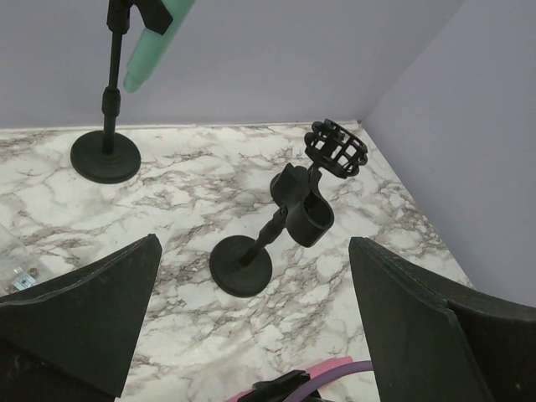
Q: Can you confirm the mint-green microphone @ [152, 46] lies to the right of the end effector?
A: no
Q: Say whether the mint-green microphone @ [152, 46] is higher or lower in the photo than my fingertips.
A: higher
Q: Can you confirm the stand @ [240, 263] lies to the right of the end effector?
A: no
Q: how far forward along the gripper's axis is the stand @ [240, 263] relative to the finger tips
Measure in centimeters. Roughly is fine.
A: 19
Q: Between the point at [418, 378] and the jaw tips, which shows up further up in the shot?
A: the jaw tips
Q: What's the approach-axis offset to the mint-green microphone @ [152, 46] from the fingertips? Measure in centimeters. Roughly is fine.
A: 31
